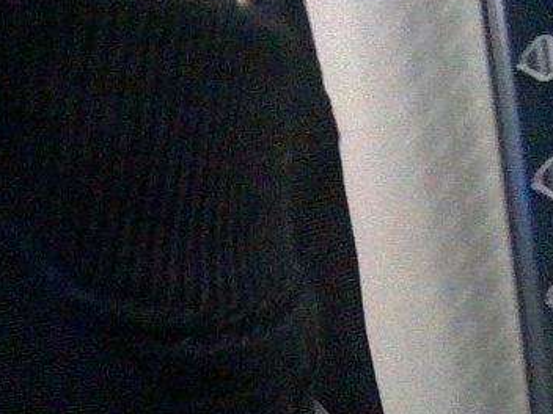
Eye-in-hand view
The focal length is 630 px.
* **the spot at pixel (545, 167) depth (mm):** 255
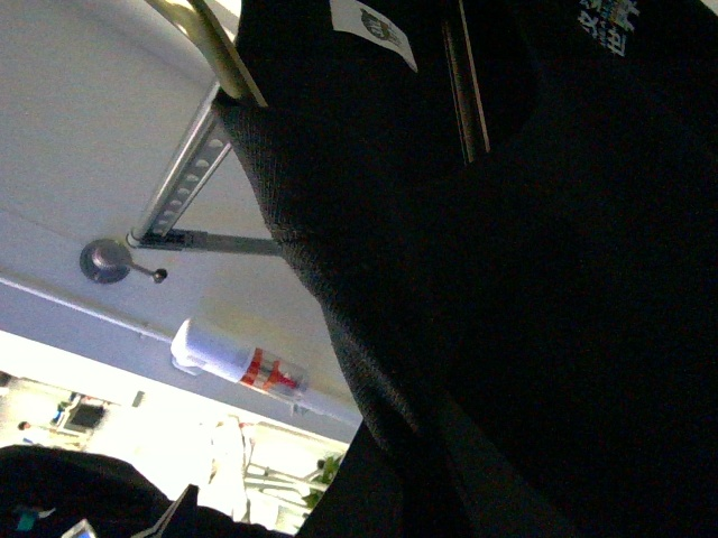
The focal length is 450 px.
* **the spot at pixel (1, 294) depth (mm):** 937
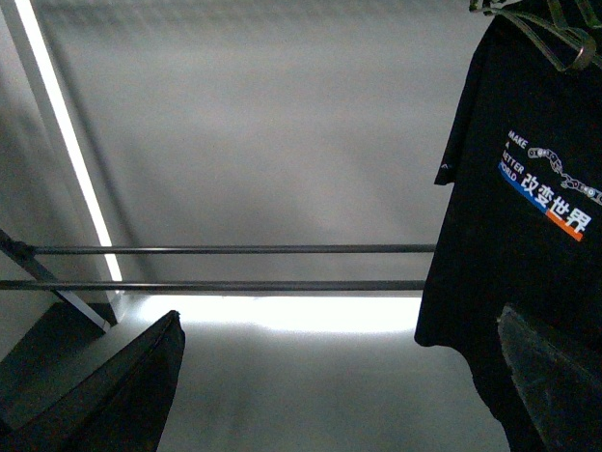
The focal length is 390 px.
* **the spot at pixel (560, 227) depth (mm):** 594
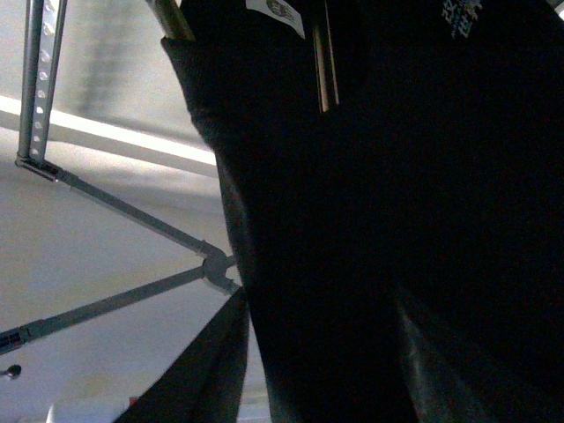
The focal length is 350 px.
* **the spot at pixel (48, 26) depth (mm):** 685
